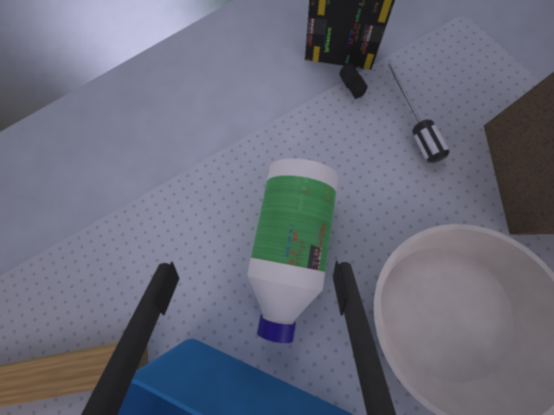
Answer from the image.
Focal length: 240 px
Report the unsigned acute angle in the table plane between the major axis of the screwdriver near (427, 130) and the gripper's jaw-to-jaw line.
73 deg
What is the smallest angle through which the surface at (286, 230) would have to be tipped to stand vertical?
84 deg
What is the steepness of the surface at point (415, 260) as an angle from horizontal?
0 deg
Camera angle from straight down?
15 deg
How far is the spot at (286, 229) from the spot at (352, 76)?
194 mm
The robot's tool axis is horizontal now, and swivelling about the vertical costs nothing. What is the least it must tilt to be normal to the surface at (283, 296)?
55 deg
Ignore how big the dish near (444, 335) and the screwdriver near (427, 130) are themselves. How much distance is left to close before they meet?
73 mm
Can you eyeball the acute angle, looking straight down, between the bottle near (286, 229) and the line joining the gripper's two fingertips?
79 deg
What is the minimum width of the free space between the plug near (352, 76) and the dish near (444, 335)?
160 mm
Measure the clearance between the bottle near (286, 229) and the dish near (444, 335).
40 mm
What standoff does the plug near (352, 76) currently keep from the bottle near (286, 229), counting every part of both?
110 mm
